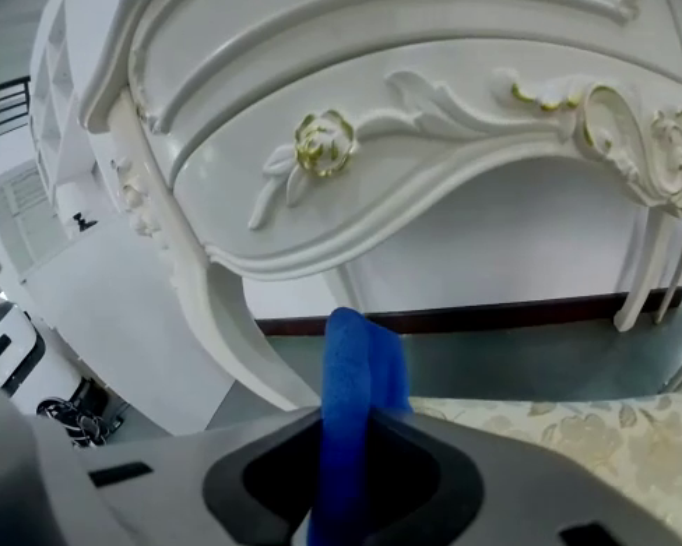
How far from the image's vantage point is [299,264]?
0.124m

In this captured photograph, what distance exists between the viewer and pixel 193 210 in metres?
0.143

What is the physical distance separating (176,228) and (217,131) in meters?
0.124

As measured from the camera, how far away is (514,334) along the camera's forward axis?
538 mm

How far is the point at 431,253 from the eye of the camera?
55.8cm

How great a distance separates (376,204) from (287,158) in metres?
0.047

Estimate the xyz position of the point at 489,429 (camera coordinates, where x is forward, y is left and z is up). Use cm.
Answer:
(8.1, -8.2, -8.3)

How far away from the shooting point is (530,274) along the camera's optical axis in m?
0.484

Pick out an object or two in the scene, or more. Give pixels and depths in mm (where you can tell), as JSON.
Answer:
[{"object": "seat", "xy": [622, 441]}, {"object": "cloth", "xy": [352, 358], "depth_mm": 103}]

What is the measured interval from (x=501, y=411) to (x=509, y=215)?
0.530m

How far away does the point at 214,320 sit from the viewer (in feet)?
0.684

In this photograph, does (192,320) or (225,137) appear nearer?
(225,137)

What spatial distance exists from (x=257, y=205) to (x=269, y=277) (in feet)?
0.155

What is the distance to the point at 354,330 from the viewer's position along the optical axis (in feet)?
0.375

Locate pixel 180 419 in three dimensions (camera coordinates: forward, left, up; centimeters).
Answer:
(52.7, 56.9, -49.1)

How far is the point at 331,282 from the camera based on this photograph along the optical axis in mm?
565

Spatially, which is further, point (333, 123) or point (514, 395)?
point (514, 395)

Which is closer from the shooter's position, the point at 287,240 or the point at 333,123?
the point at 333,123
